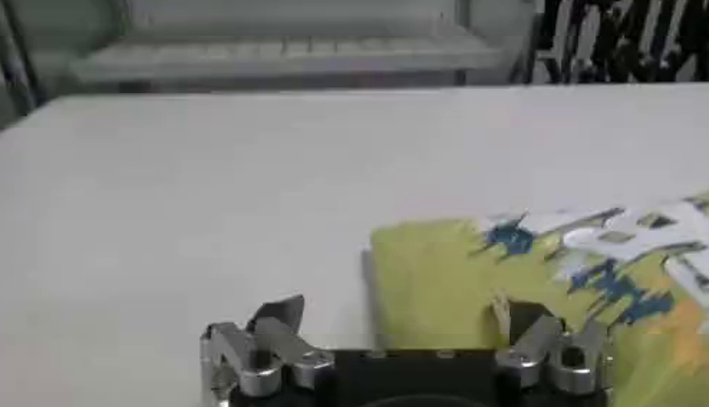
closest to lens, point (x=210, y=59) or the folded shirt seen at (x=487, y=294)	the folded shirt seen at (x=487, y=294)
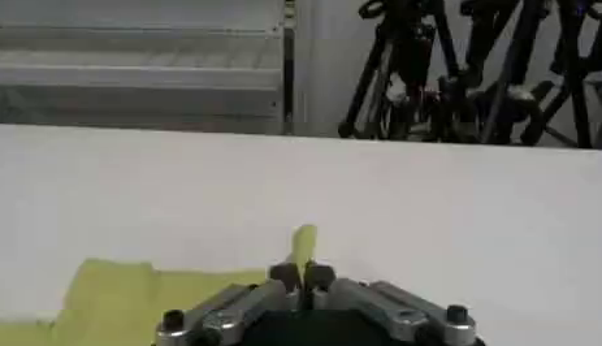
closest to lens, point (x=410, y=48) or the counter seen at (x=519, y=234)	the counter seen at (x=519, y=234)
